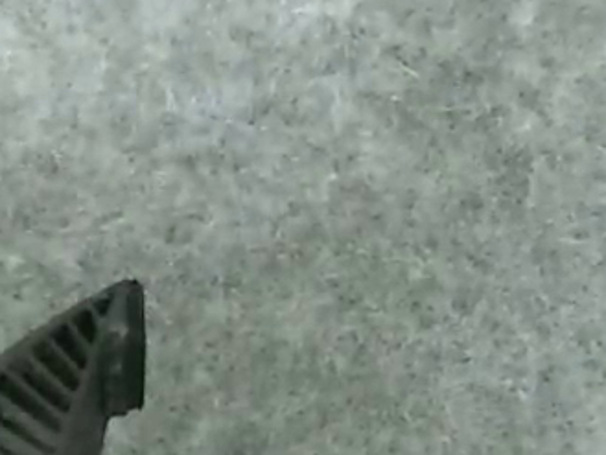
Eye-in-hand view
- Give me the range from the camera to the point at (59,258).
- 135 millimetres
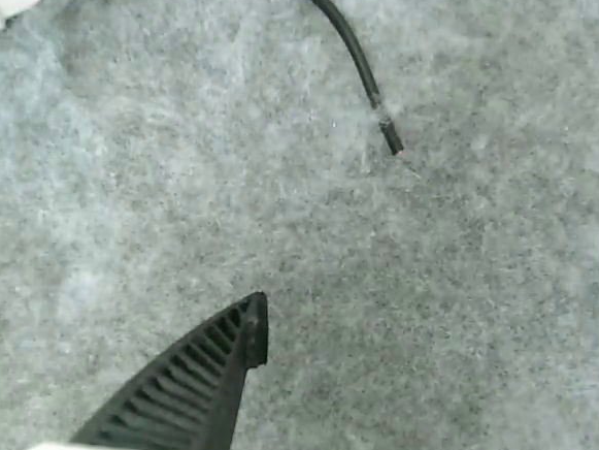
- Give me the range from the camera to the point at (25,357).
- 132 millimetres
